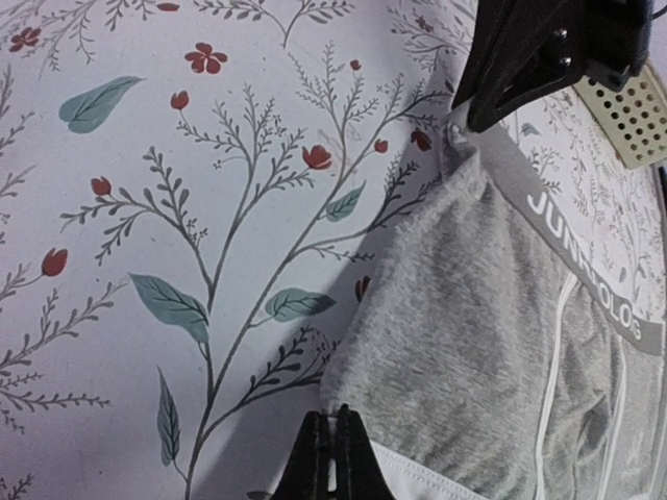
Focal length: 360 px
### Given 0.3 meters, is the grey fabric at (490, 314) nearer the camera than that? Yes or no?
Yes.

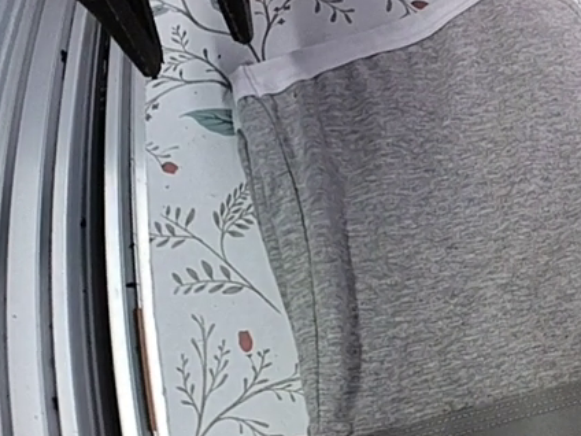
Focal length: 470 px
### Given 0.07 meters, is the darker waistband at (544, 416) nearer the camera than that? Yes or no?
No.

